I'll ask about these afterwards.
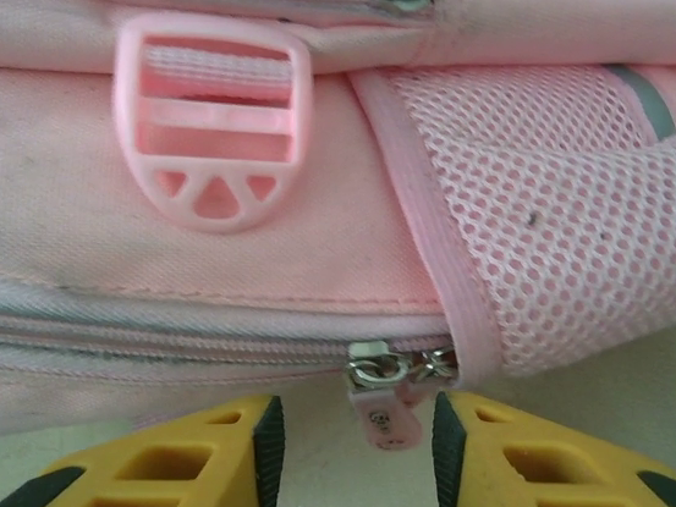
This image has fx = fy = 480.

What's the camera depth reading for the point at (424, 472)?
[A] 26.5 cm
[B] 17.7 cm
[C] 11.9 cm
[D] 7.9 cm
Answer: [B]
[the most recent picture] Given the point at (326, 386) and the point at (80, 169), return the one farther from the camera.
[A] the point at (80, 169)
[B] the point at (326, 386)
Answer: [B]
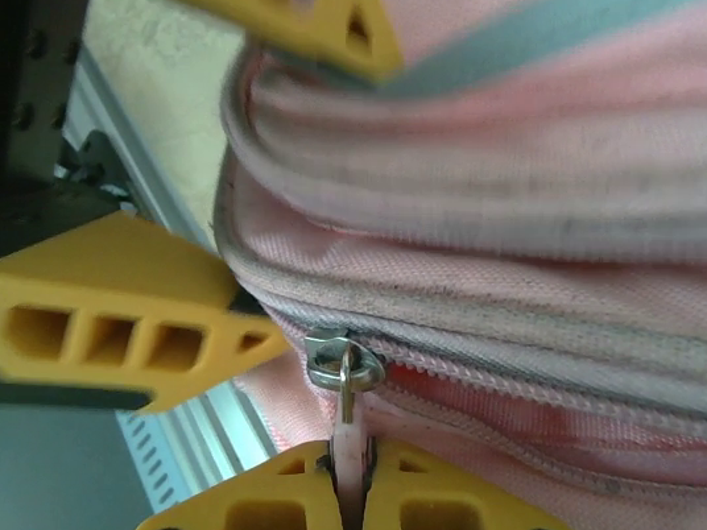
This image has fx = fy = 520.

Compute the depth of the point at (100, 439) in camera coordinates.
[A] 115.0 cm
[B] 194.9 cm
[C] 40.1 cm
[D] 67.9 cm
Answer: [C]
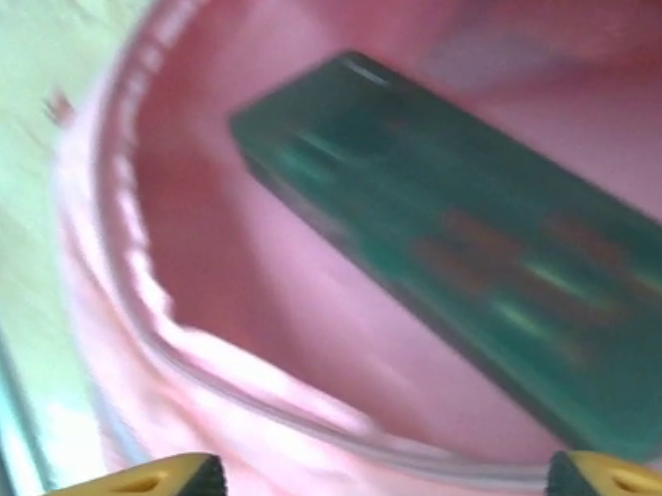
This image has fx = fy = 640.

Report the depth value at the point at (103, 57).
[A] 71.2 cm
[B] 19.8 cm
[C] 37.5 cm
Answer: [C]
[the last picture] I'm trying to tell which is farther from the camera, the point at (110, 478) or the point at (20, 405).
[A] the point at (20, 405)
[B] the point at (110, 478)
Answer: [A]
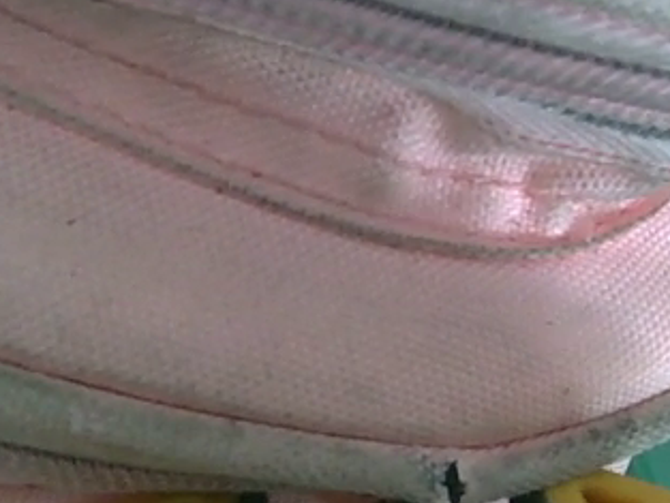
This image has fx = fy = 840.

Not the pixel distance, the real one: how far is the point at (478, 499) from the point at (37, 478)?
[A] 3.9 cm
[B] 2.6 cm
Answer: [A]
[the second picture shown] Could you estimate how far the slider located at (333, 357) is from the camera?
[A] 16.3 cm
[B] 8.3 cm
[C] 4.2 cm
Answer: [B]
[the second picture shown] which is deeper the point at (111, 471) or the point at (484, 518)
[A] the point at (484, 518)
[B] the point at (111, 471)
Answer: [B]
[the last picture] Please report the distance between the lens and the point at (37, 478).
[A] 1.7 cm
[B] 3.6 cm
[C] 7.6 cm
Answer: [C]
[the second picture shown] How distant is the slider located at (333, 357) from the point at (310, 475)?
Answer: 1.8 cm
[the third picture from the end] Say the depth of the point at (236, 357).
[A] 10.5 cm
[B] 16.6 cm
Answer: [A]
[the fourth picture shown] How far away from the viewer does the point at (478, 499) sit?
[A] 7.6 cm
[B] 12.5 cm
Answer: [A]
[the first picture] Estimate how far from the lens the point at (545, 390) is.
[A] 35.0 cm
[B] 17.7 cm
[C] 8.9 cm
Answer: [B]
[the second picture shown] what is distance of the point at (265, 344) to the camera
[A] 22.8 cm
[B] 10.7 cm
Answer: [B]
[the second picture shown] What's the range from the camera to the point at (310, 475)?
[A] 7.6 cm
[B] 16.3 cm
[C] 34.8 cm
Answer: [A]
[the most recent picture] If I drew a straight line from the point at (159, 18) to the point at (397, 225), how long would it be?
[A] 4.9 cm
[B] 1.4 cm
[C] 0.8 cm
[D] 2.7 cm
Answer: [D]
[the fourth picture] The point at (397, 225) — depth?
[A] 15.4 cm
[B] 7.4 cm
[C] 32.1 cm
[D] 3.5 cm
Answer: [B]
